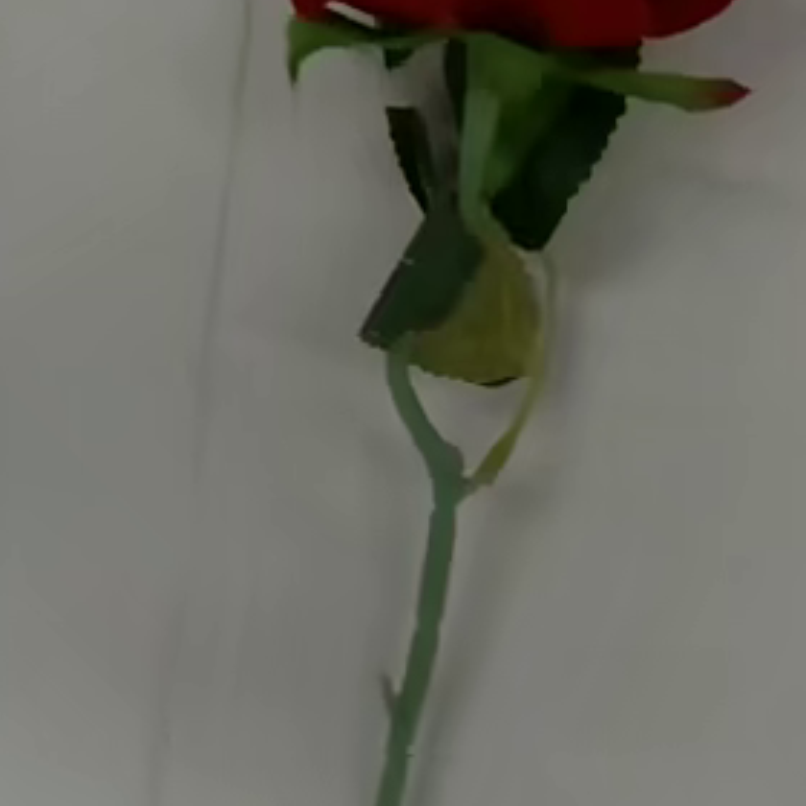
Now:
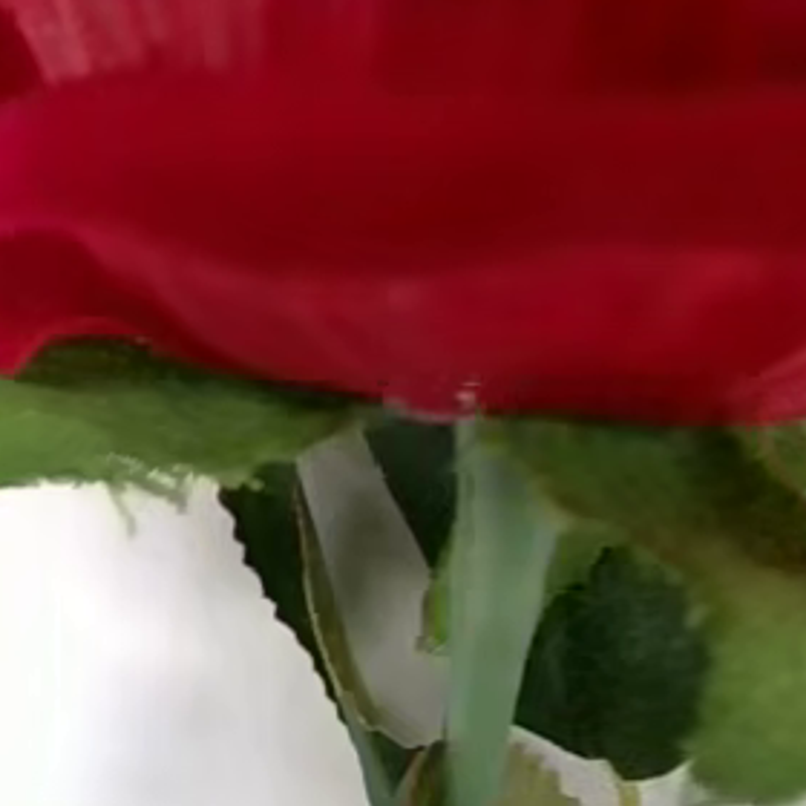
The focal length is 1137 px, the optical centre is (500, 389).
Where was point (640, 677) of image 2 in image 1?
[539, 188]
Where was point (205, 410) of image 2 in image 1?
[373, 37]
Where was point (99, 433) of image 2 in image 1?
[339, 43]
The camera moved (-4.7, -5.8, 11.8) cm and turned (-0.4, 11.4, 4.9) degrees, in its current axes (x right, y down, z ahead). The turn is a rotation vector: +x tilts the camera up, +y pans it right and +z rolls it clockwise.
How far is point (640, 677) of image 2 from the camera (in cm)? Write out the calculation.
Same point in image 1: (539, 188)
Lens distortion: small
Corrected for the turn = (539, 188) rotated by (0.4, -11.4, -4.9) degrees = (293, 184)
Shift in y = 184 - 677 = -493 px
Pixels from centre = 184 - 389 = -205 px
Depth = (focal length * move down - pixels from centre * move ahead) / shift = (1137 * (-5.8) - (-205) * 11.8) / (-493) = (-6594.6 - (-2419)) / (-493) = -4175.6 / (-493) = 8.5 cm
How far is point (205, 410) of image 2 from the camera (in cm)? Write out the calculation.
Same point in image 1: (373, 37)
Lens distortion: small
Corrected for the turn = (373, 37) rotated by (0.4, -11.4, -4.9) degrees = (103, 34)
Shift in y = 34 - 410 = -376 px
Pixels from centre = 34 - 389 = -355 px
Depth = (focal length * move down - pixels from centre * move ahead) / shift = (1137 * (-5.8) - (-355) * 11.8) / (-376) = (-6594.6 - (-4189)) / (-376) = -2405.6 / (-376) = 6.4 cm
